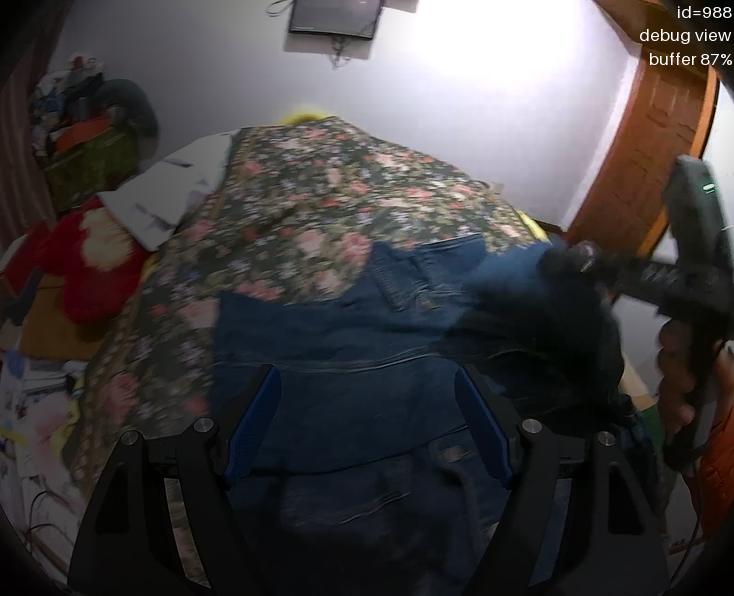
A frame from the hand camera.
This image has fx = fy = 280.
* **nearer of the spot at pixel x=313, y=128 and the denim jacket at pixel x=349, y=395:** the denim jacket at pixel x=349, y=395
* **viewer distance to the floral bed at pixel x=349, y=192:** 60.4cm
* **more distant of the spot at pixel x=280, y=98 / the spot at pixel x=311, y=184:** the spot at pixel x=280, y=98
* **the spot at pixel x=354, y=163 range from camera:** 64.2cm
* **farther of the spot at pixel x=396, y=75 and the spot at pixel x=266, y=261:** the spot at pixel x=396, y=75
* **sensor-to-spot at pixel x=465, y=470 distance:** 20.0cm
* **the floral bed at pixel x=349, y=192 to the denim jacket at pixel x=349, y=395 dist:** 46.5cm
